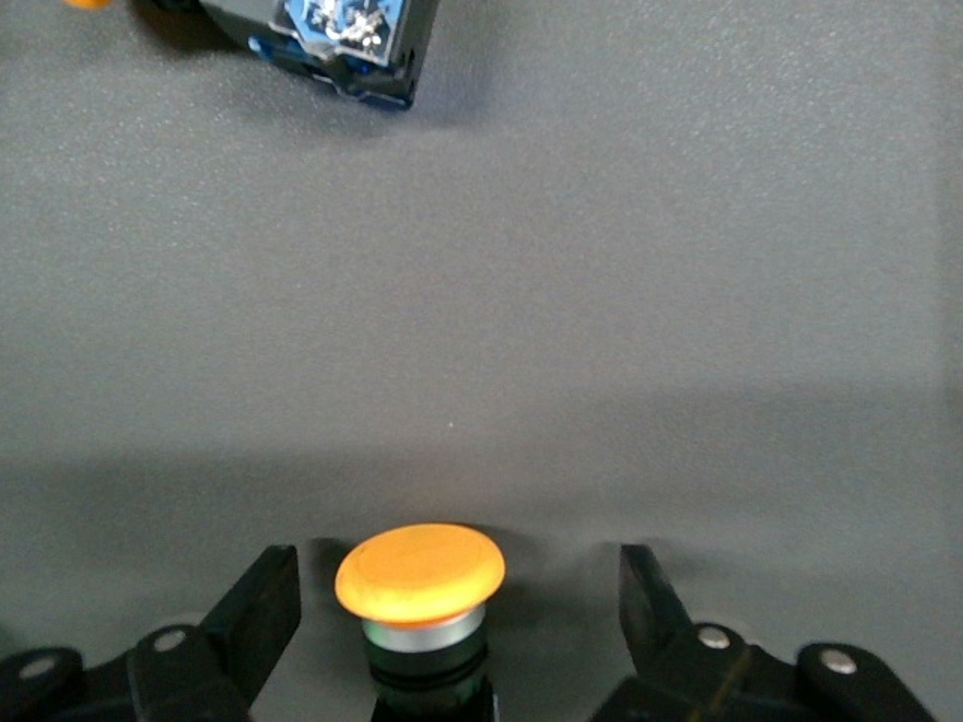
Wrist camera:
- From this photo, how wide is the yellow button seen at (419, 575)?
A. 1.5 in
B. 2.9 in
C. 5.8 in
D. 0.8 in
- A
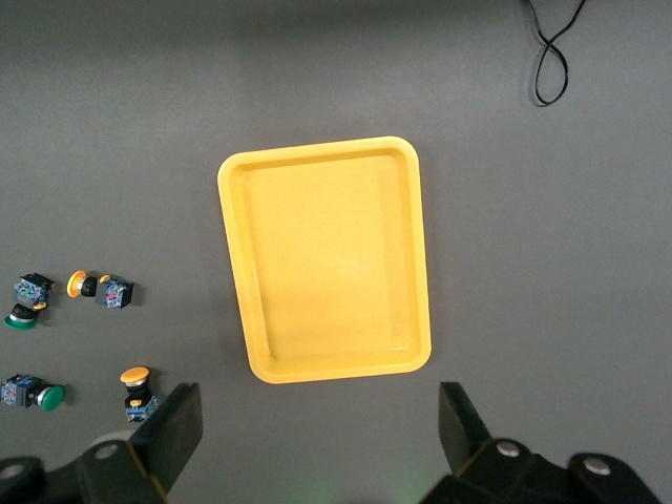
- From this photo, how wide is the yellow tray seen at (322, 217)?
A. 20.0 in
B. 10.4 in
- B
